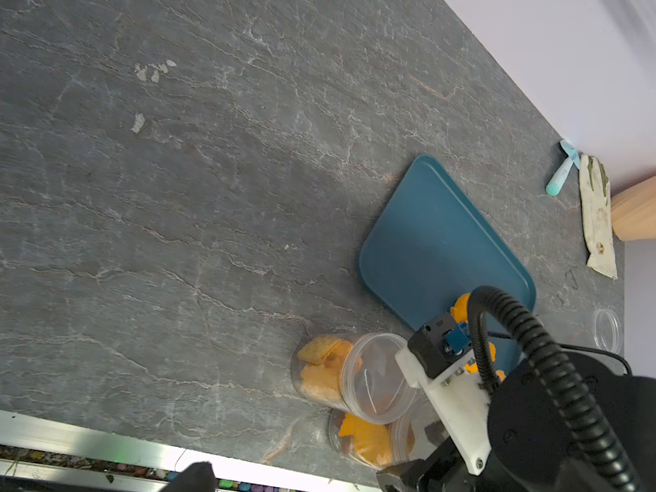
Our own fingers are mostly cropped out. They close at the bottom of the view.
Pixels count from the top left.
how much further does the gripper need to advance to be level with the blue tray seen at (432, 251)
Roughly is fine.

about 38 centimetres

to reach the blue tray do the jaws go right?

yep

